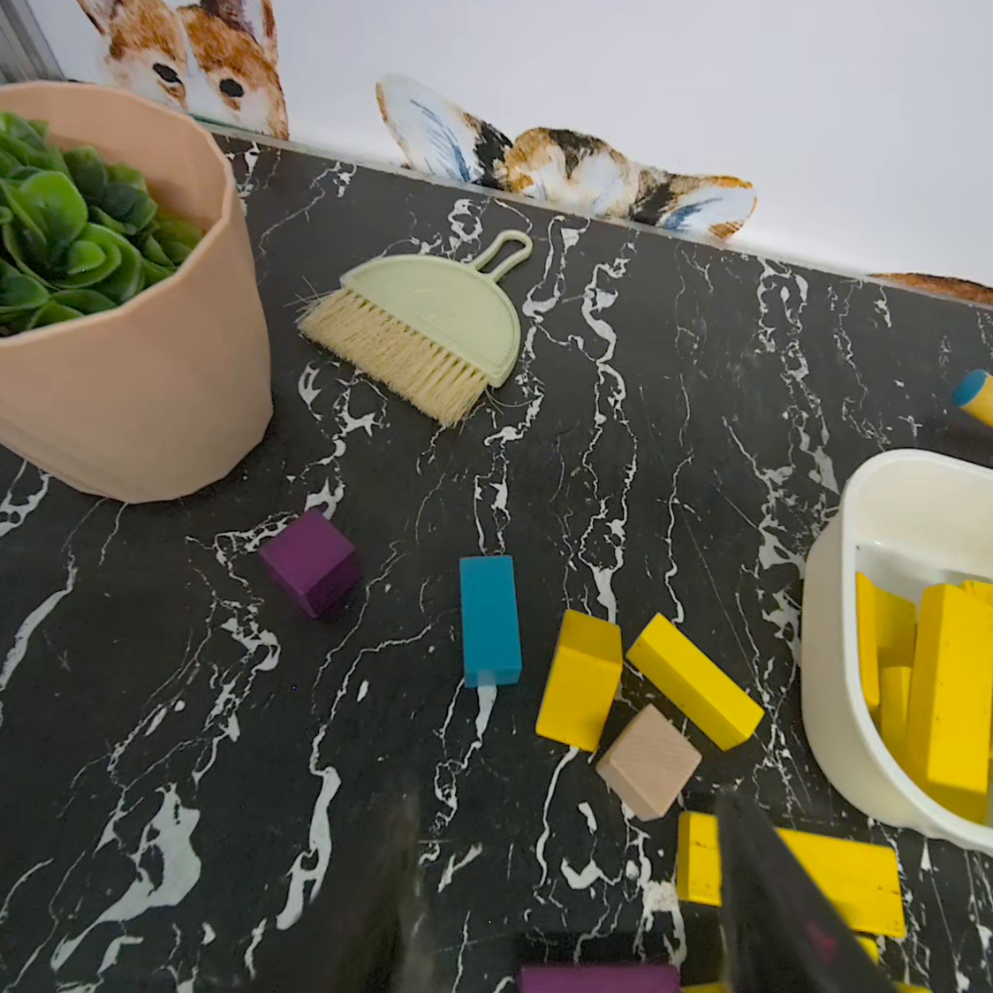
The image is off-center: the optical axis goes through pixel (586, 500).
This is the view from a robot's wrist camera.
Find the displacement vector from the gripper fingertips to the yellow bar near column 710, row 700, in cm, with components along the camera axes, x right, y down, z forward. (5.9, 3.3, 16.0)
